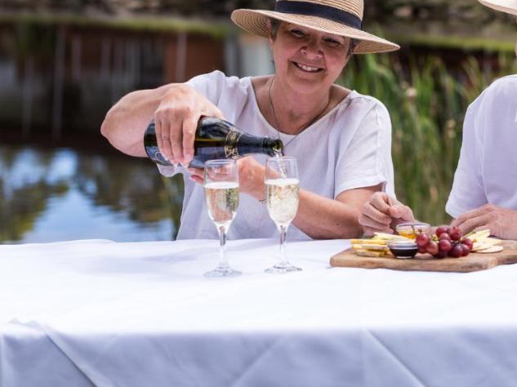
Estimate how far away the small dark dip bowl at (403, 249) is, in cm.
264.5
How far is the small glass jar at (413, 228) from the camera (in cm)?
287.1
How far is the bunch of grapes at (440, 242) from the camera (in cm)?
264.5
